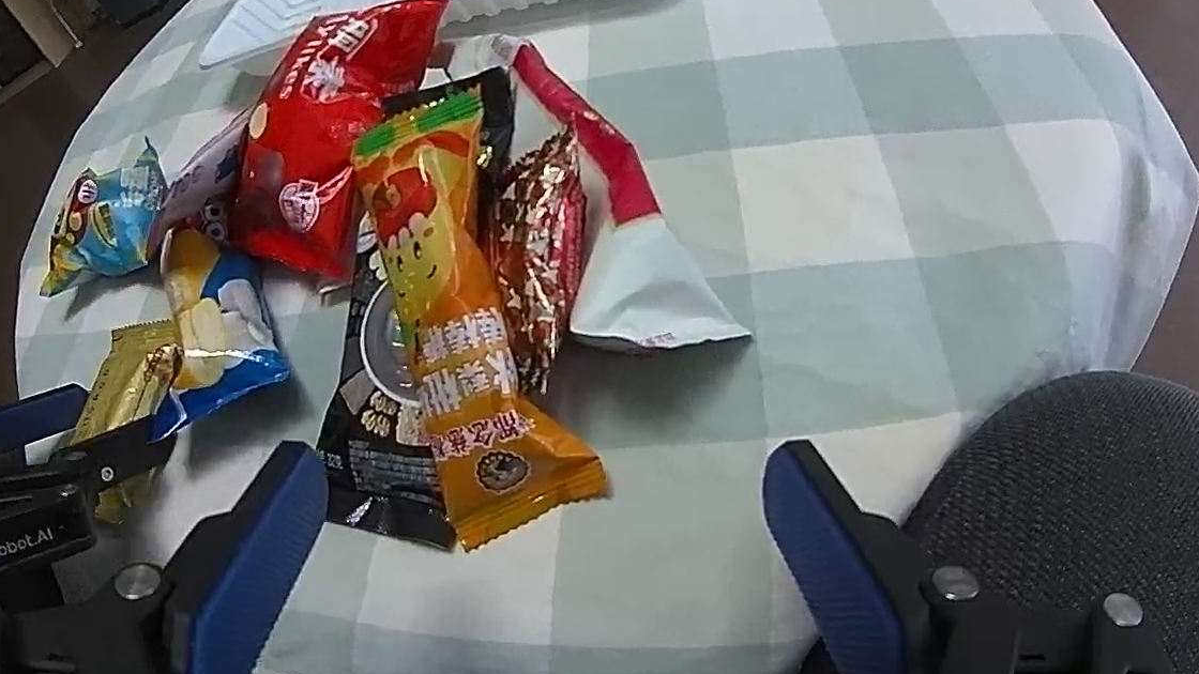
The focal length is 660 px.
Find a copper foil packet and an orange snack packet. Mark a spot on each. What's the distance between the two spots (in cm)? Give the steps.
Copper foil packet: at (541, 204), depth ~ 17.4 cm
Orange snack packet: at (512, 465), depth ~ 16.0 cm
Gap in the image plane ~ 6.7 cm
Depth gap = 17.4 - 16.0 = 1.4 cm
Straight-line distance = sqrt(gap in the image plane**2 + depth gap**2) = sqrt(6.7**2 + 1.4**2) = 6.8 cm
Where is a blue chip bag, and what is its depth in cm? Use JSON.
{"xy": [231, 354], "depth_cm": 20.8}
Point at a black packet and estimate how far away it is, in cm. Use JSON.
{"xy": [375, 450], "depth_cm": 17.5}
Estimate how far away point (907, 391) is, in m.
0.156
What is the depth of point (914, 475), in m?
0.143
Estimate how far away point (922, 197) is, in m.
0.190
